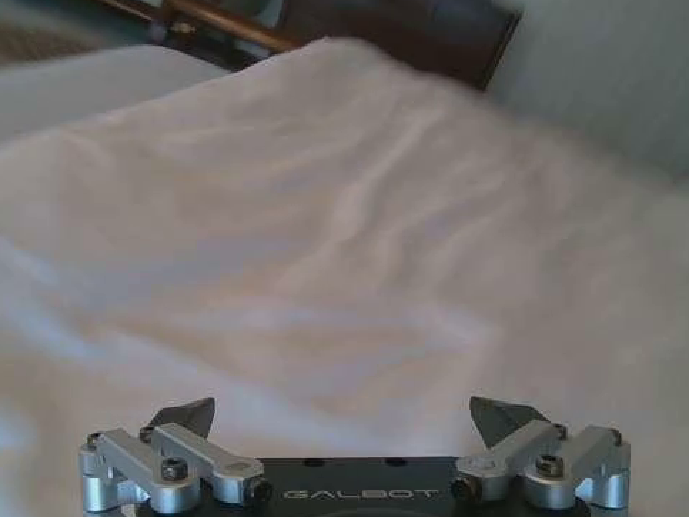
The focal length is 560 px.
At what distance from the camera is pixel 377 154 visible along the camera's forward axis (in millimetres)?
786

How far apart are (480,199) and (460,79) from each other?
240.6cm

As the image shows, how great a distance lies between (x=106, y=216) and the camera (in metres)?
0.386

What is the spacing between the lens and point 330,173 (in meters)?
0.664

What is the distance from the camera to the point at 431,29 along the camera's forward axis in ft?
9.560

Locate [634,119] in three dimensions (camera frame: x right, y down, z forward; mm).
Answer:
(1659, -796, 3339)

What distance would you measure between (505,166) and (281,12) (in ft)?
7.961

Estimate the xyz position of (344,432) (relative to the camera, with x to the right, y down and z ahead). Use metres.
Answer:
(0.000, 0.102, 0.329)

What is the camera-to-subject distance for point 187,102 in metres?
0.658

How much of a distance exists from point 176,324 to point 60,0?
3.705m

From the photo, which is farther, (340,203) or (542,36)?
(542,36)

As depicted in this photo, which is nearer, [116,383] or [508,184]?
[116,383]

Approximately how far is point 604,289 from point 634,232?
327mm

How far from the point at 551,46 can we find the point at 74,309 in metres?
3.451

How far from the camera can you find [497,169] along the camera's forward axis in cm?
93.6

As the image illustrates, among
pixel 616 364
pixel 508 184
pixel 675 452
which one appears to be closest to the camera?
pixel 675 452

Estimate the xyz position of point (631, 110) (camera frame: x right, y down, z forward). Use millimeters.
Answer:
(1633, -840, 3319)

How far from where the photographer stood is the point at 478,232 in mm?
669

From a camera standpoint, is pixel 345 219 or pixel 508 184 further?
pixel 508 184

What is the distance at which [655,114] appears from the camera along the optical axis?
330.8cm

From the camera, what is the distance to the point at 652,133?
3.346 metres

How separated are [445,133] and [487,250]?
44.6 cm

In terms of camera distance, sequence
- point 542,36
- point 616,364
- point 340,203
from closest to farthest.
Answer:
point 616,364 < point 340,203 < point 542,36
